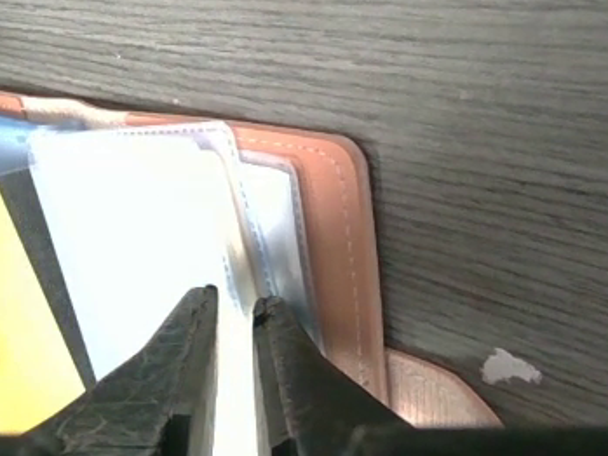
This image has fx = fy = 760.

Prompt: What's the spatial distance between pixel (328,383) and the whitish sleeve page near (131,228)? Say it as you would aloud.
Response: Eight centimetres.

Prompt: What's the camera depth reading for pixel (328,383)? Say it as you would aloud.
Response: Ten centimetres.

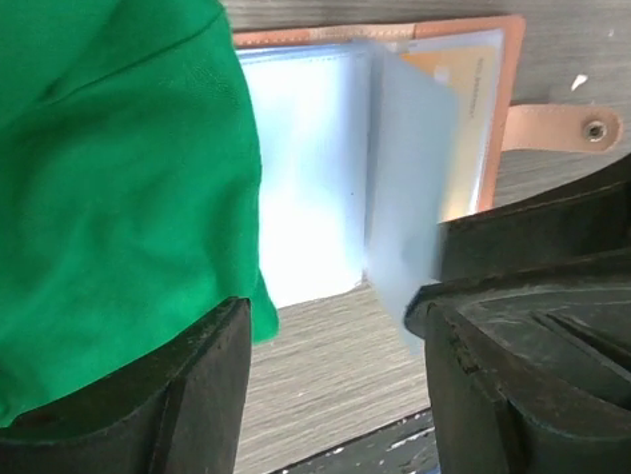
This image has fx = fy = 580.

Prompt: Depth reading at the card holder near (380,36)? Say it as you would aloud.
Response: Twenty-one centimetres.

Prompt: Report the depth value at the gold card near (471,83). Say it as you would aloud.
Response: Twenty-four centimetres.

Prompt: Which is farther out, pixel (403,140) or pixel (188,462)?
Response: Pixel (403,140).

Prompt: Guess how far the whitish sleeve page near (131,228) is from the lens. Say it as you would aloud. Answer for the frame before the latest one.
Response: Sixteen centimetres.

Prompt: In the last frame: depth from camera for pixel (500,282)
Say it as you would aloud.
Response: Fifteen centimetres.

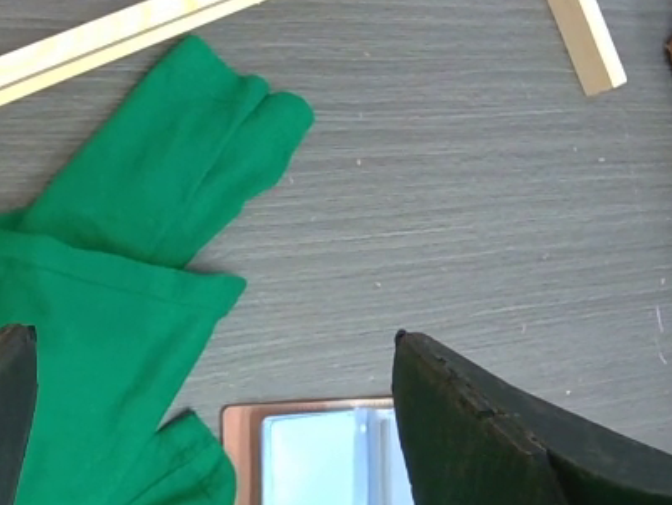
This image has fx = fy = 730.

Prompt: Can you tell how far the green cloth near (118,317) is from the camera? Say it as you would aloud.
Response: Thirty-two centimetres.

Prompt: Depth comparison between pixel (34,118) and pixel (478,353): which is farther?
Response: Pixel (478,353).

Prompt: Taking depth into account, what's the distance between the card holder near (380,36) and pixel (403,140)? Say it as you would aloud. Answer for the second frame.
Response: Four centimetres.

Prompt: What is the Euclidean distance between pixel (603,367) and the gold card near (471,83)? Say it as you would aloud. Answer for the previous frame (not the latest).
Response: Thirteen centimetres.

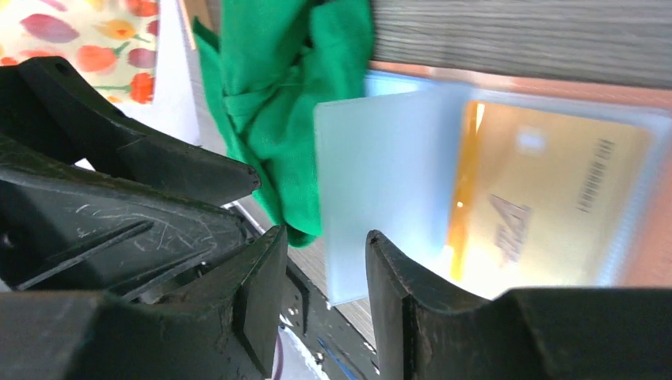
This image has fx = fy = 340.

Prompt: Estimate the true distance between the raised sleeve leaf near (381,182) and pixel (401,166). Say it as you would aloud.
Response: One centimetre.

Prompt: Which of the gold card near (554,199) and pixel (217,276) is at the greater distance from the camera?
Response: The gold card near (554,199).

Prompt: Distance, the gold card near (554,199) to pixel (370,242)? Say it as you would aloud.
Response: Seven centimetres.

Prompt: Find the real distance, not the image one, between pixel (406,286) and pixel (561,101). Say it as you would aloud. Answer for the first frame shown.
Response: Four centimetres.

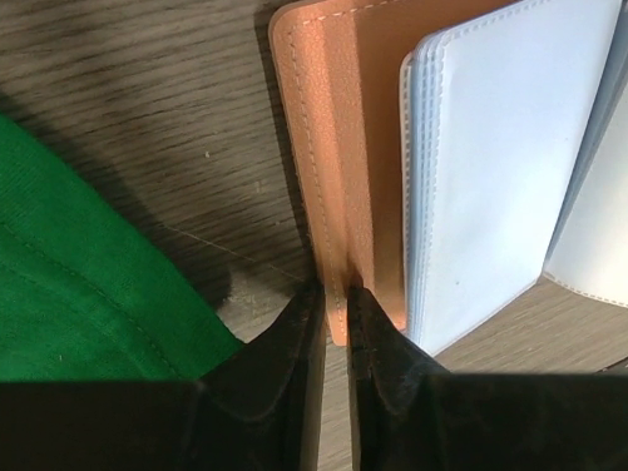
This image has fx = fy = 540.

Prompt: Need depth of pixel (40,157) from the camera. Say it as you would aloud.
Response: Nine centimetres.

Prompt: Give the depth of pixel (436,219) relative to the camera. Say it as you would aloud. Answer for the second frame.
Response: Nineteen centimetres.

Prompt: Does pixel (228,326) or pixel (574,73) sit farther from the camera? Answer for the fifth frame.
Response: Pixel (228,326).

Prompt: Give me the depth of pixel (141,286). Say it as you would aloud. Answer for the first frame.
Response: Seventeen centimetres.

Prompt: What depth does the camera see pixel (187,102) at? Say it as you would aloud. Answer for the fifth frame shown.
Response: Ten centimetres.

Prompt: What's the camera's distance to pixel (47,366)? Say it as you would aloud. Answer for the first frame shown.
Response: Nineteen centimetres.

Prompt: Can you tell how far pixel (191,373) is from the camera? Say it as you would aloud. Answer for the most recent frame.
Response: Twelve centimetres.

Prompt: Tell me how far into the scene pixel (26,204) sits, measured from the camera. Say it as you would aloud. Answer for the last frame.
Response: Ten centimetres.

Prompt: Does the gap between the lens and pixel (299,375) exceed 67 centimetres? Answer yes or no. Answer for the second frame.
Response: No.

